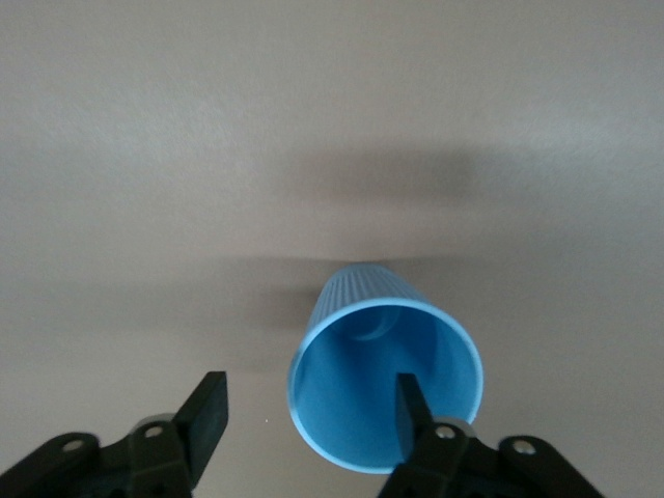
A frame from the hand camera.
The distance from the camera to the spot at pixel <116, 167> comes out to 23.5 cm.
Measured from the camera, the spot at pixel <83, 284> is 25.1 cm away.
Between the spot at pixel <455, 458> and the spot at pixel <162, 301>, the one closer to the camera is the spot at pixel <455, 458>.
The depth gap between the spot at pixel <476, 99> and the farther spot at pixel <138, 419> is 4.3 cm.
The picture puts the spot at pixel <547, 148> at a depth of 24.1 cm.
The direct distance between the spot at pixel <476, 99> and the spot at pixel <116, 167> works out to 21.4 cm.
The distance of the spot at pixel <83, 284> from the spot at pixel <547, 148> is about 29.8 cm.
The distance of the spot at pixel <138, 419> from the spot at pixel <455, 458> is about 24.9 cm.
